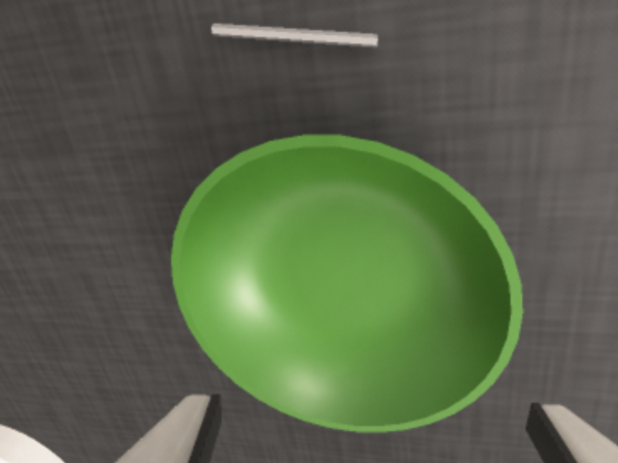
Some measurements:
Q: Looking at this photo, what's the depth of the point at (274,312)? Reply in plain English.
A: The range from the camera to the point at (274,312) is 18.1cm.
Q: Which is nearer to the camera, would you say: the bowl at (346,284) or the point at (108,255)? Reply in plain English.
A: Comparing the bowl at (346,284) with the point at (108,255), the nearer to the camera is the bowl at (346,284).
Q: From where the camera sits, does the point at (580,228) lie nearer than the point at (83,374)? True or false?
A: True.
